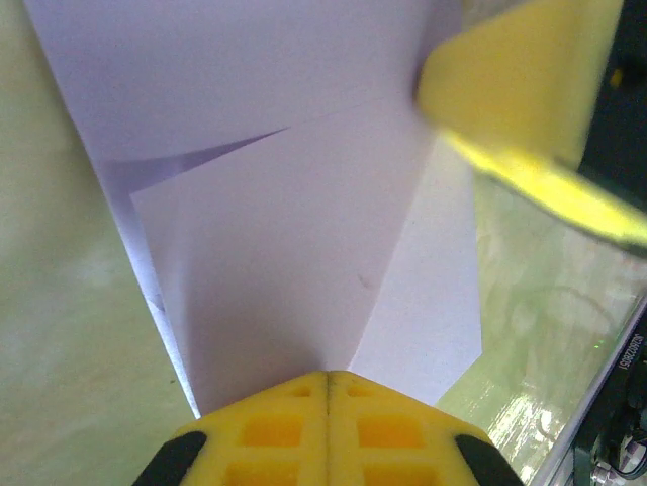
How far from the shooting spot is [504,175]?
0.109 metres

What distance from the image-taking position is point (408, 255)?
0.110 meters

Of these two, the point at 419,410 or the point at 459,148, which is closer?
the point at 419,410

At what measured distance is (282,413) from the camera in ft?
0.232

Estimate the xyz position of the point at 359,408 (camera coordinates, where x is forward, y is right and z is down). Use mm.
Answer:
(72, 7, 30)

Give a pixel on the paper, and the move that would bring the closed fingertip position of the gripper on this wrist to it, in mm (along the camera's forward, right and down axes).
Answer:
[283, 253], offset (-12, -9, -27)

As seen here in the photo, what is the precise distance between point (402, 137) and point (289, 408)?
6.9cm

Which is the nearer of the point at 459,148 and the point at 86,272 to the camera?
the point at 86,272

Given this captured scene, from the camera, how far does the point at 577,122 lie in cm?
7.2

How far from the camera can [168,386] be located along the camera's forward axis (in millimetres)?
70

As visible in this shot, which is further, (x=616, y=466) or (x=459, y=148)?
(x=616, y=466)

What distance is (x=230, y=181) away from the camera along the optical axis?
7.3cm

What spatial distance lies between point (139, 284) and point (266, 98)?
0.130 ft

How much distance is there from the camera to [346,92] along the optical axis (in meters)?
0.086

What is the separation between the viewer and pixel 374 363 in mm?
108

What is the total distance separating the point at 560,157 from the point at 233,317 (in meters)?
0.069

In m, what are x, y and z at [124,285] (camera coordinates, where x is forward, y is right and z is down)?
(0.062, -0.031, 0.007)
